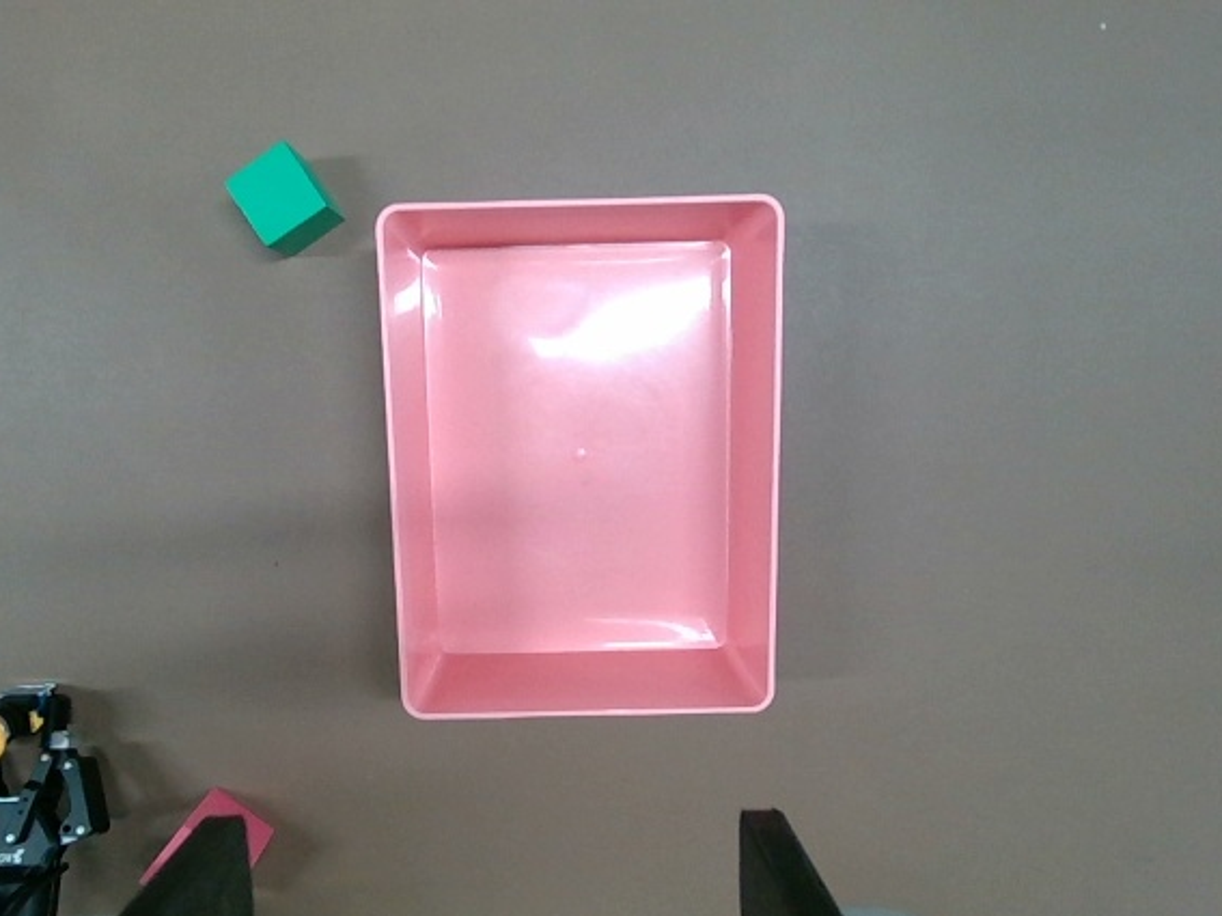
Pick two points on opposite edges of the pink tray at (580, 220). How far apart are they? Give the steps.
True size ~ 32.7 cm
Edge pixels: (579, 200), (590, 715)
Size in the image = sqrt((590 - 579)**2 + (715 - 200)**2) = 515 px
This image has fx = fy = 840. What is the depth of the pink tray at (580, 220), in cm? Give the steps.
Distance from the camera = focal length * true size / size in the image = 840 * 32.7 / 515 = 53.3 cm
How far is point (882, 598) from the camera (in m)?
0.629
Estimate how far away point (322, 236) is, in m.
0.583
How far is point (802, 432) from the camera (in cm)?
60.7
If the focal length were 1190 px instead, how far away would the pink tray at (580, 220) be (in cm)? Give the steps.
Distance from the camera = focal length * true size / size in the image = 1190 * 32.7 / 515 = 75.6 cm
